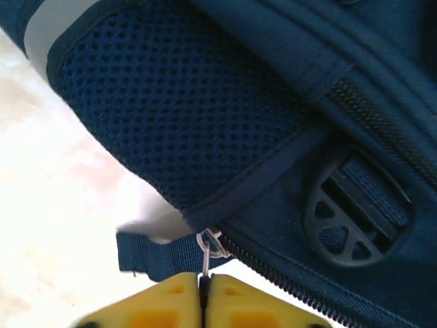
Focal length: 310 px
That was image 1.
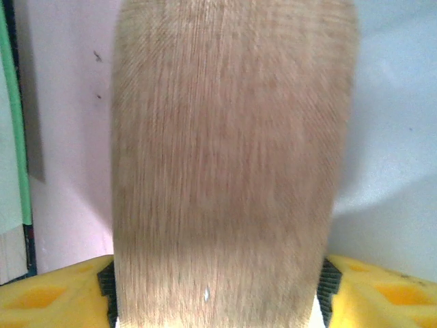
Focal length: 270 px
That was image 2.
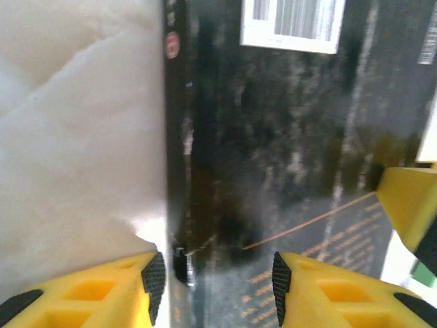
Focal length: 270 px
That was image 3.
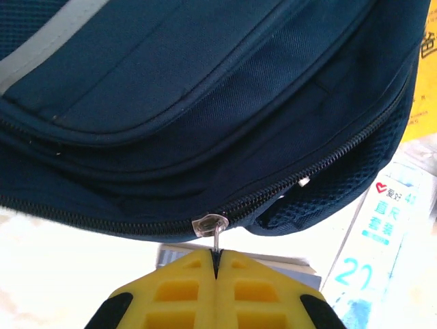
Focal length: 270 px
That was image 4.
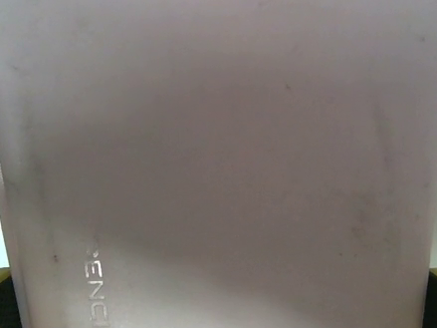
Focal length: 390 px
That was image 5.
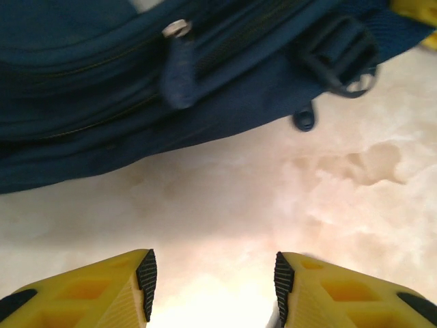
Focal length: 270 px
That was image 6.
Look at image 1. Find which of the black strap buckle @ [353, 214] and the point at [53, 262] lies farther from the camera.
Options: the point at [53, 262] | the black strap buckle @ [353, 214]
the point at [53, 262]
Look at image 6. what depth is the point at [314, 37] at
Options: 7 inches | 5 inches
5 inches
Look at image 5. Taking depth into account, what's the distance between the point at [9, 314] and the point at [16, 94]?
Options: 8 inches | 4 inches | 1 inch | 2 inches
2 inches
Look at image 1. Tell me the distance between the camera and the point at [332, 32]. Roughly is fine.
4 inches.
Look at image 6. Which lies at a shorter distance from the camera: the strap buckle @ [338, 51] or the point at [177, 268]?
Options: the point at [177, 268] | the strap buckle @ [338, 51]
the strap buckle @ [338, 51]
